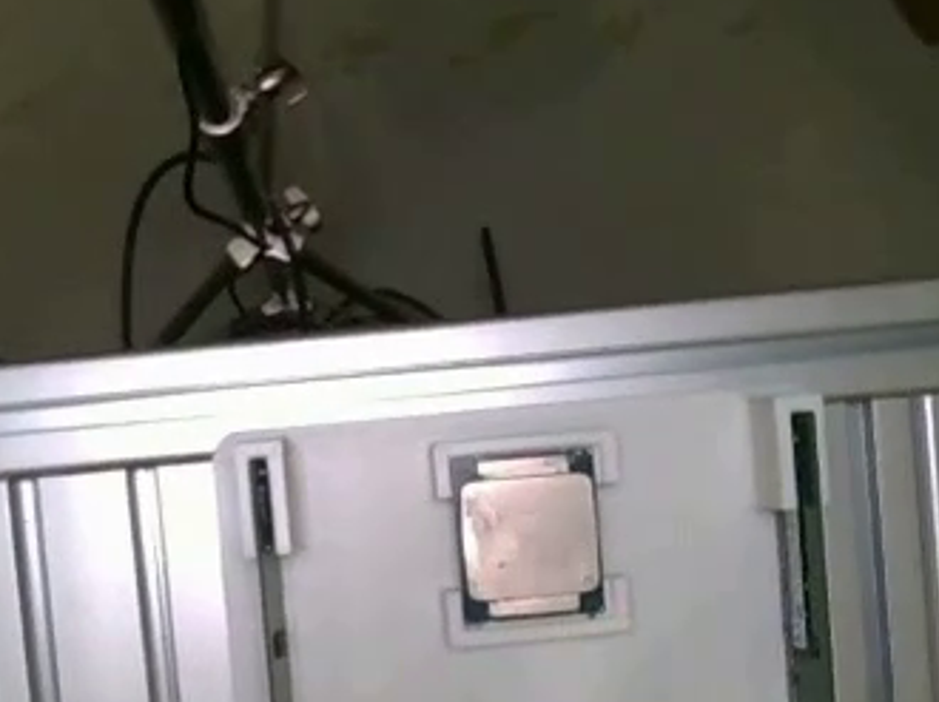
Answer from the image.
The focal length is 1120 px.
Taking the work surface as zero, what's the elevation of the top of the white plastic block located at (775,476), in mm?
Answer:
32 mm
